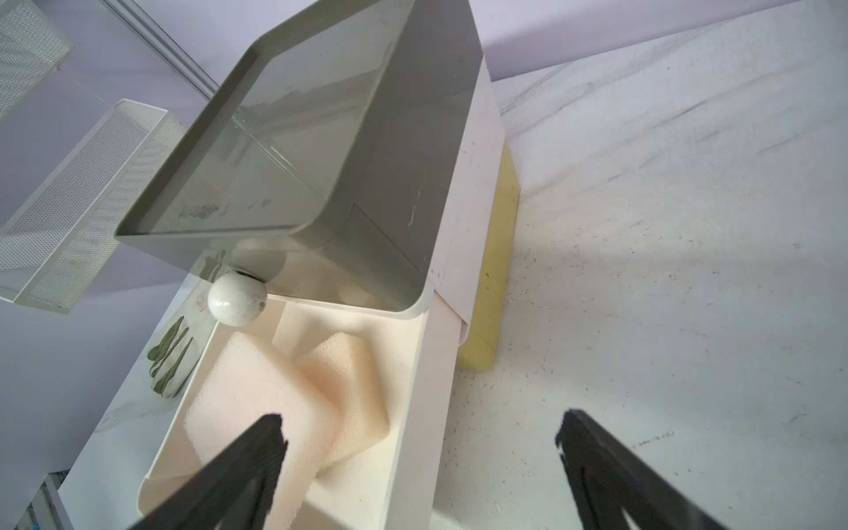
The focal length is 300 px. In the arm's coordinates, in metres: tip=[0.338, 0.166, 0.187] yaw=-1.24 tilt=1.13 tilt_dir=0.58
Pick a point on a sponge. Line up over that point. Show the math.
Sponge: at (340, 367)
Where the gripper would land: (524, 458)
Offset right in the picture ≈ -0.093 m
Offset up in the picture ≈ 0.044 m
Picture right, in the arm's axes = (cos(yaw), sin(yaw)) = (cos(-1.24), sin(-1.24)) = (0.325, -0.946)
Picture up, in the arm's axes = (-sin(yaw), cos(yaw)) = (0.946, 0.325)
Move = offset right * picture right + offset up * picture up = -0.093 * (0.325, -0.946) + 0.044 * (0.946, 0.325) = (0.011, 0.102) m
New position = tip + move = (0.338, 0.166) + (0.011, 0.102) = (0.349, 0.268) m
Length of the move = sqrt(0.011^2 + 0.102^2) = 0.103 m
Lined up already (within 0.02 m)? 0.103 >= 0.02, so no
